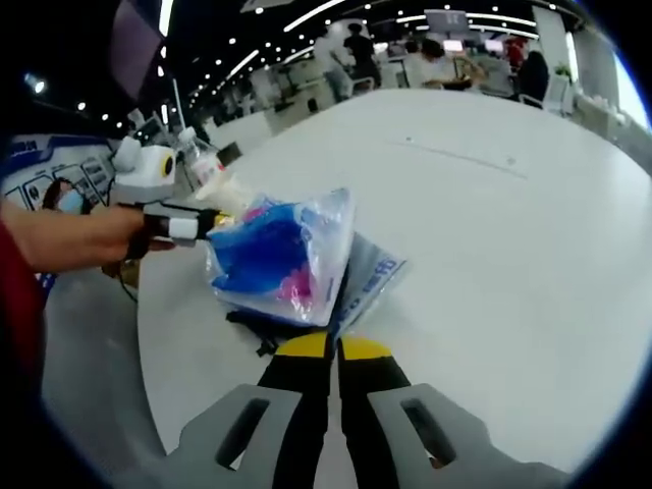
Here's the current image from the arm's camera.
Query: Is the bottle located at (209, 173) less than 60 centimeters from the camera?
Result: yes
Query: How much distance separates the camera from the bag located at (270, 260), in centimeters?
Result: Roughly 14.3 centimeters from the viewpoint.
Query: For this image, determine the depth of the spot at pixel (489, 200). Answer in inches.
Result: The depth is 8.0 inches.
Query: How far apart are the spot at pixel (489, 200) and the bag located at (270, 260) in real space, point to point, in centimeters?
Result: That's roughly 24.5 centimeters.
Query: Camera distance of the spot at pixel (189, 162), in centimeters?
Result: Maybe 30.4 centimeters.
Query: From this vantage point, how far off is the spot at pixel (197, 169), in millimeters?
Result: Its depth is about 308 millimeters.
